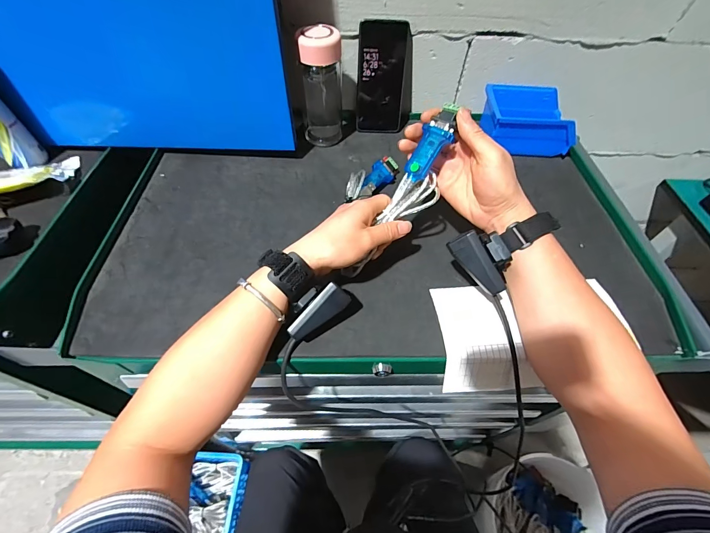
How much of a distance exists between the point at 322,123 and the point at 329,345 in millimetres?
377

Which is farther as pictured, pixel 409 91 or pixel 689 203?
pixel 689 203

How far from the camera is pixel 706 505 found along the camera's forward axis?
211mm

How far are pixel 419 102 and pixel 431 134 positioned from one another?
0.304 m

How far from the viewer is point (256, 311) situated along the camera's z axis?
30.0 centimetres

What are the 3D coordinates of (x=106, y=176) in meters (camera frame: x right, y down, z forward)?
(-0.381, -0.139, 0.502)

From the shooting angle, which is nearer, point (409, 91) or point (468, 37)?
point (468, 37)

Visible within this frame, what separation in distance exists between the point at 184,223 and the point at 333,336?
10.30 inches

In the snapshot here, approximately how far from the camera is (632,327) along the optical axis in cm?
36.2

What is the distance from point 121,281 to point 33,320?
5.13 inches

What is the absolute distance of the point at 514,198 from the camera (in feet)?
1.085

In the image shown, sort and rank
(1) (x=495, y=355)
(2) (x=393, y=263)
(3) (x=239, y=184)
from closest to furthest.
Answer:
(1) (x=495, y=355) → (2) (x=393, y=263) → (3) (x=239, y=184)

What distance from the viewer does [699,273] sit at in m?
1.034

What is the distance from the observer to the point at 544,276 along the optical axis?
1.050 ft

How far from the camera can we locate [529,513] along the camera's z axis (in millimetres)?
780

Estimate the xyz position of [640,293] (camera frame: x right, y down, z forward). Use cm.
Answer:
(34.5, 3.3, 39.5)

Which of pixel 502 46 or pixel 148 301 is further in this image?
pixel 502 46

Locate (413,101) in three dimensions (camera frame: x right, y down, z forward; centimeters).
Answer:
(10.7, -30.4, 60.2)

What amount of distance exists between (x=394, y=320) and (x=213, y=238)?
0.258m

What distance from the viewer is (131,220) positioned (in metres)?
0.448

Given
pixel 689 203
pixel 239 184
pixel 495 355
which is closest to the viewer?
pixel 495 355

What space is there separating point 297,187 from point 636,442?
47.6 centimetres

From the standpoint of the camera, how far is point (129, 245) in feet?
1.380
